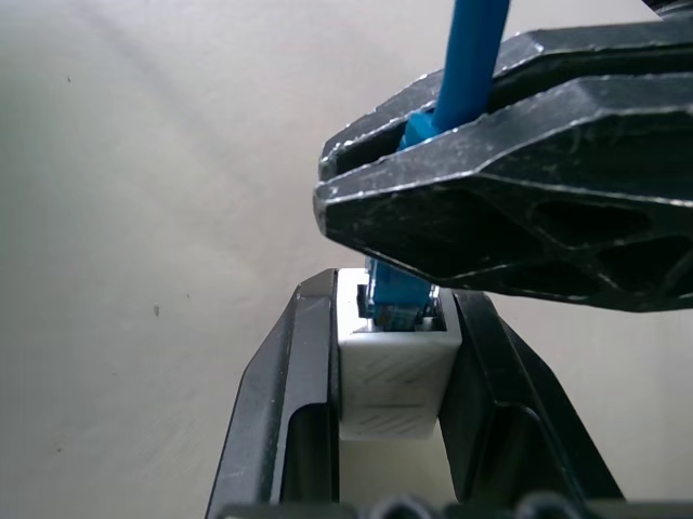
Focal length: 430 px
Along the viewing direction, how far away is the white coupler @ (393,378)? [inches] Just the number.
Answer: 2.9
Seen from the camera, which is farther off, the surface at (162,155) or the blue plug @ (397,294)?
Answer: surface at (162,155)
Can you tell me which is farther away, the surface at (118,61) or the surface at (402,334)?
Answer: surface at (118,61)
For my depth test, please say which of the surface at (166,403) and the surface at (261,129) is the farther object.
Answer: surface at (261,129)
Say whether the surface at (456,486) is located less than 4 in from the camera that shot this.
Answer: Yes
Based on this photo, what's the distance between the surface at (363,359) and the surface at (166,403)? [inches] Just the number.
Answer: 1.8
